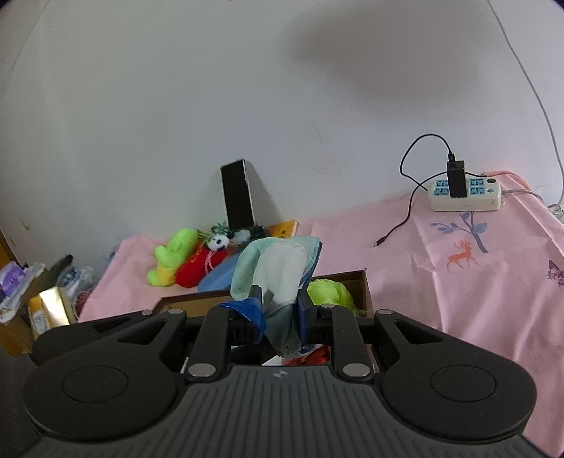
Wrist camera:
Input: Depth of pixel (273, 18) from the viewer? Reply in plain English.
Output: The camera is 0.428m from pixel (273, 18).
Input: Depth of pixel (221, 26) from the viewer? Reply in plain English.
Output: The camera is 0.452m from pixel (221, 26).
Input: Depth of pixel (290, 169) from the viewer? Reply in plain English.
Output: The camera is 0.609m from pixel (290, 169).
Input: Depth of pixel (90, 332) from the viewer? Reply in plain English.
Output: The camera is 0.116m from pixel (90, 332).
Input: Depth of pixel (153, 162) from the viewer? Reply in plain English.
Output: The camera is 0.667m from pixel (153, 162).
Input: Depth of pixel (397, 206) from the viewer? Reply in plain English.
Output: The camera is 0.558m from pixel (397, 206).
